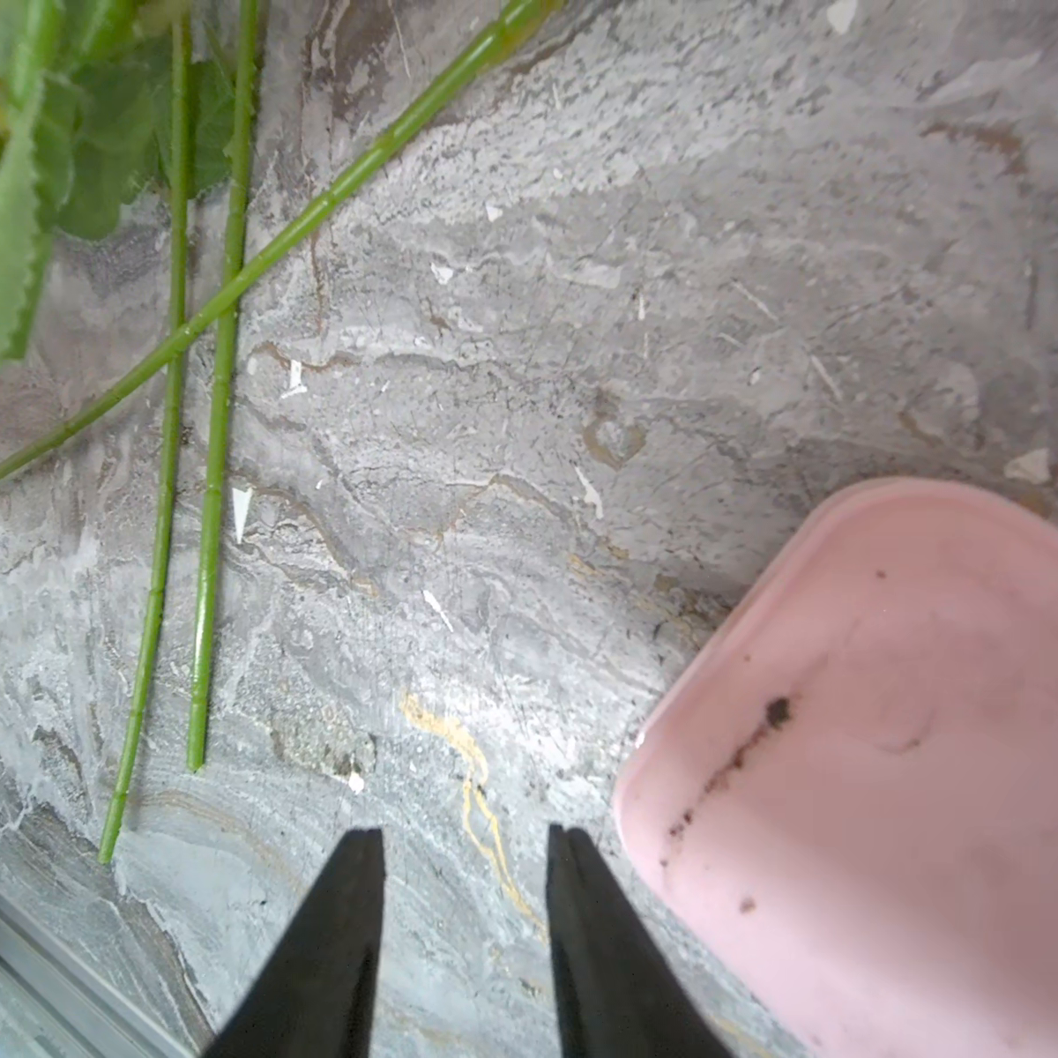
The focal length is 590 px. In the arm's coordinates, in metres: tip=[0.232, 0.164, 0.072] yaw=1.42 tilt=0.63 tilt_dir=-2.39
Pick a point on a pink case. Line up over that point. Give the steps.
Pink case: at (982, 795)
Where the gripper would land: (601, 713)
Error right in the image: about 0.069 m
Error up in the image: about 0.012 m, after correcting for the viewing angle (in raw pixels, the point is below the landing spot)
Image right, in the arm's axes = (cos(yaw), sin(yaw)) = (cos(1.42), sin(1.42)) = (0.150, 0.989)
Image up, in the arm's axes = (-sin(yaw), cos(yaw)) = (-0.989, 0.150)
Move = error right * image right + error up * image up = 0.069 * (0.150, 0.989) + 0.012 * (-0.989, 0.150) = (-0.002, 0.070) m
Target = tip + move = (0.232, 0.164) + (-0.002, 0.070) = (0.230, 0.234) m
Distance to move = sqrt((-0.002)^2 + 0.070^2) = 0.070 m
Lined up already (within 0.02 m)? 0.070 >= 0.02, so no
